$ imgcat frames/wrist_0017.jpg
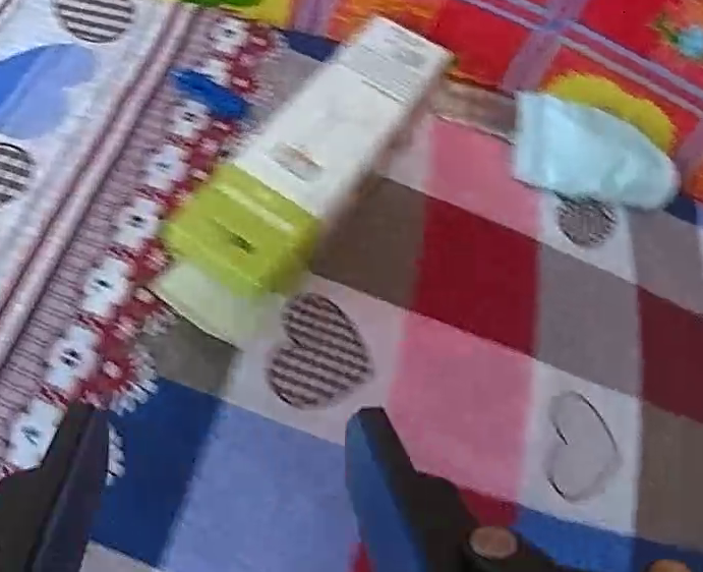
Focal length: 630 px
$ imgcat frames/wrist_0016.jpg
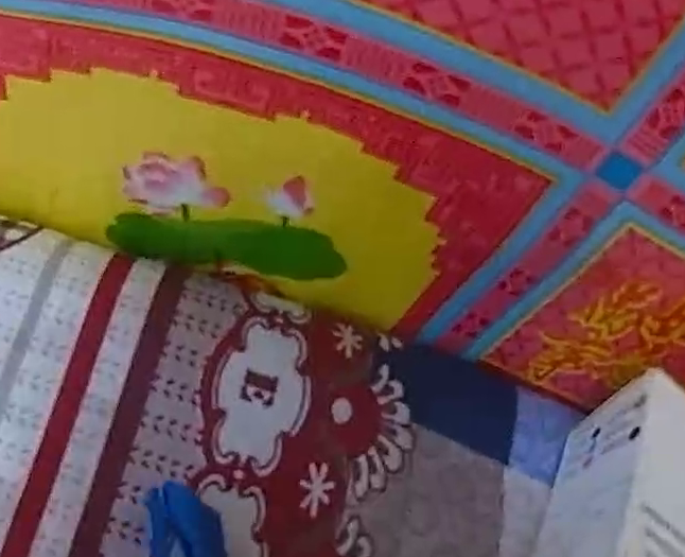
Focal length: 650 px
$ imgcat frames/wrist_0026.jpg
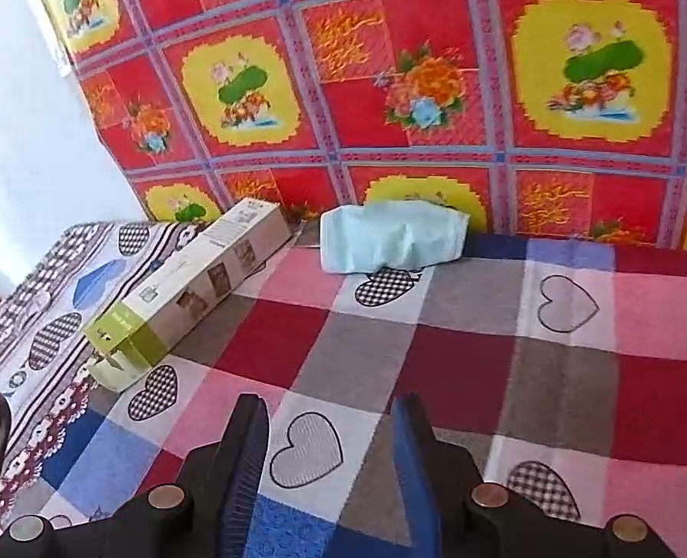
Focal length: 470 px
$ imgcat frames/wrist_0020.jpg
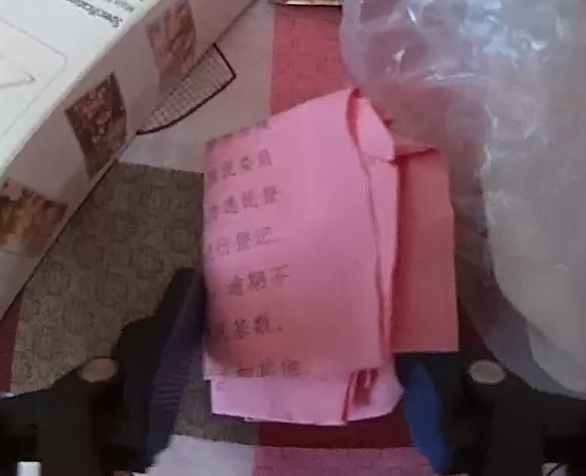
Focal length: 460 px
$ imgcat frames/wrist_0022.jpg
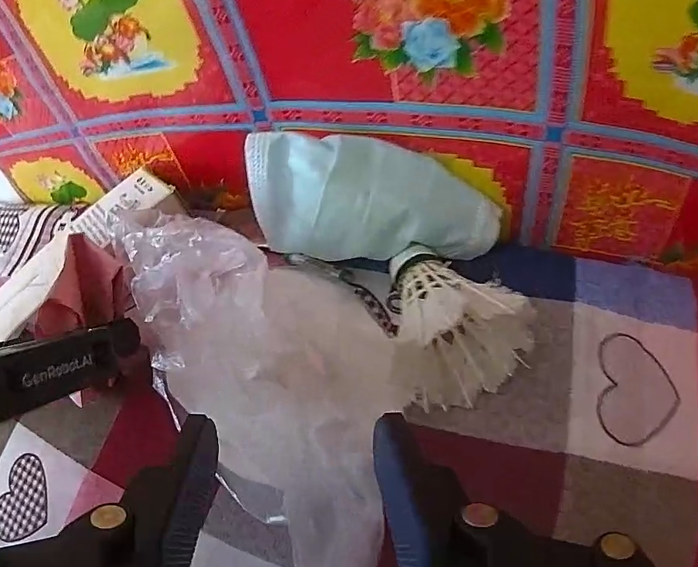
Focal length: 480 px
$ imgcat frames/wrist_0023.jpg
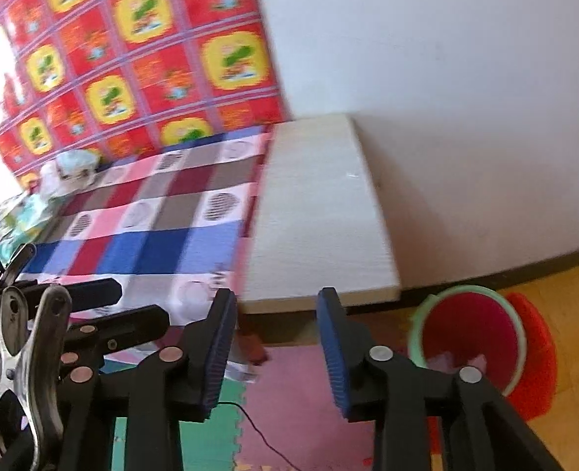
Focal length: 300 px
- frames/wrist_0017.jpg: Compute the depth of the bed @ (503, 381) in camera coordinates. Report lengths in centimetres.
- 30.7cm.
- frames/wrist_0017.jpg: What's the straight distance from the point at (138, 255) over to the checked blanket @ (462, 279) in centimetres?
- 16.7cm.
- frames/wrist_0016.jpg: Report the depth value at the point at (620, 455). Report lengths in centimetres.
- 13.6cm.
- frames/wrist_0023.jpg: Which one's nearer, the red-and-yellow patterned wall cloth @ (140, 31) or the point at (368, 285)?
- The point at (368, 285).
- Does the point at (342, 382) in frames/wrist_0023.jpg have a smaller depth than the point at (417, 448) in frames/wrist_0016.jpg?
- Yep.
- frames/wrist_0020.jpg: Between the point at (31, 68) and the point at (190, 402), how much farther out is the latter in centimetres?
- 2.0cm.
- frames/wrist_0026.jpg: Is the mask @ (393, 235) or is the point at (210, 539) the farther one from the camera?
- The mask @ (393, 235).
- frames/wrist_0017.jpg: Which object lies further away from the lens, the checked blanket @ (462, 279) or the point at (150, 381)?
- The checked blanket @ (462, 279).
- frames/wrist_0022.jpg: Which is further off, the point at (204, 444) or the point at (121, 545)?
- The point at (204, 444).
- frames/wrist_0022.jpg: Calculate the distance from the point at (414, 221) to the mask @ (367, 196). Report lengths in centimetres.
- 2.5cm.
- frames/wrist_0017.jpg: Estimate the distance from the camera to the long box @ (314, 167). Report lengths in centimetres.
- 28.9cm.
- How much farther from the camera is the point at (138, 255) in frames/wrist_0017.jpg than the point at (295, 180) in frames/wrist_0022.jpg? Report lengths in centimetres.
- 6.6cm.
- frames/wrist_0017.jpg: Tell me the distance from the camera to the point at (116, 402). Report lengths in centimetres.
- 24.8cm.
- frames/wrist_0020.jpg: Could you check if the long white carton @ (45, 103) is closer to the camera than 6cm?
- Nope.
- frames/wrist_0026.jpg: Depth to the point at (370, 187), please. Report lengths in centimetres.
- 41.9cm.
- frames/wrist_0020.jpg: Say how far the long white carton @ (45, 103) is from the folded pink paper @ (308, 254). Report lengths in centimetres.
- 7.2cm.
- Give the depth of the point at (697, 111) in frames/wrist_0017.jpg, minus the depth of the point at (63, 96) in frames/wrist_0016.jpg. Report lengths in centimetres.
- 26.0cm.
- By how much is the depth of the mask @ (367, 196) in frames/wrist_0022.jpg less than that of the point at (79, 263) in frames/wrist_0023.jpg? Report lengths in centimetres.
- 16.9cm.
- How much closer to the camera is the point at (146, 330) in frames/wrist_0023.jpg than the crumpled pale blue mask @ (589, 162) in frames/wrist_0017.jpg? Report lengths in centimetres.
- 23.1cm.
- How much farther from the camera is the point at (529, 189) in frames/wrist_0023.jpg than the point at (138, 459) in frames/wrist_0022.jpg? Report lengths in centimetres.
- 44.0cm.
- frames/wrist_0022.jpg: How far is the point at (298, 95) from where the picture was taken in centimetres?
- 21.7cm.
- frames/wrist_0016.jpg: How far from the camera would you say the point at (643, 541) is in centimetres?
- 11.4cm.
